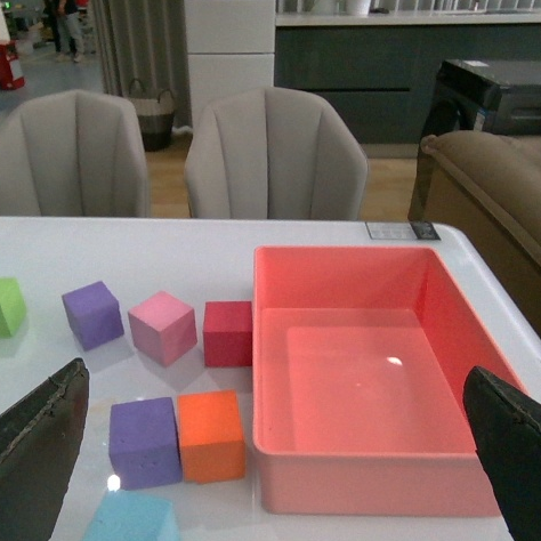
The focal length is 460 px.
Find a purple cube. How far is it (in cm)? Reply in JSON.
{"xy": [143, 430], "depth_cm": 43.0}
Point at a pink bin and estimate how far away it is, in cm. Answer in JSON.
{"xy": [369, 337], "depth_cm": 62.8}
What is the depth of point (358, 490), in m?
0.388
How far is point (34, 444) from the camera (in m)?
0.077
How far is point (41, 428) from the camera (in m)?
0.079
